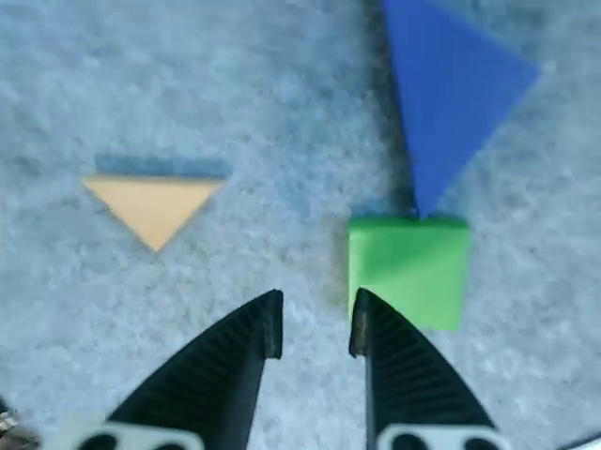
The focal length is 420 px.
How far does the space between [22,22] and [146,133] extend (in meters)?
0.049

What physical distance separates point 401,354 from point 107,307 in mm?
119

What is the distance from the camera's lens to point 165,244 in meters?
0.149

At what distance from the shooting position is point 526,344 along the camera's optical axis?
0.143 m

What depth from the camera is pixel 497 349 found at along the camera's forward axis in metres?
0.145

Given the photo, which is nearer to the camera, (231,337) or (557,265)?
(231,337)

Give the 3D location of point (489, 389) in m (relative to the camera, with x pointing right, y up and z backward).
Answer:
(0.064, -0.059, -0.152)

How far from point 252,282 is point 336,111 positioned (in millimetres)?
66

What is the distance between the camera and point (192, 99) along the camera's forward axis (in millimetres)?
129

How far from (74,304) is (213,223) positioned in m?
0.070

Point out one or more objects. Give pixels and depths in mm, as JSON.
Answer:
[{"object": "green square", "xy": [408, 273], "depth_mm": 129}, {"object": "blue triangle", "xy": [452, 91], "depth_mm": 112}, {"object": "tan triangle", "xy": [153, 202], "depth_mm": 134}]

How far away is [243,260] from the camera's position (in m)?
0.147

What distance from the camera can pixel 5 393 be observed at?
191 mm

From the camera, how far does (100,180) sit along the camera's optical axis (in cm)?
13.5

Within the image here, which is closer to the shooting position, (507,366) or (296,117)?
(296,117)

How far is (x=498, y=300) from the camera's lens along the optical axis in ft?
0.454

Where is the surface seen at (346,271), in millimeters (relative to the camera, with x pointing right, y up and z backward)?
(12, -15, -143)

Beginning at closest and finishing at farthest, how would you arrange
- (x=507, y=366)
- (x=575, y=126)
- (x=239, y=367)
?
1. (x=239, y=367)
2. (x=575, y=126)
3. (x=507, y=366)
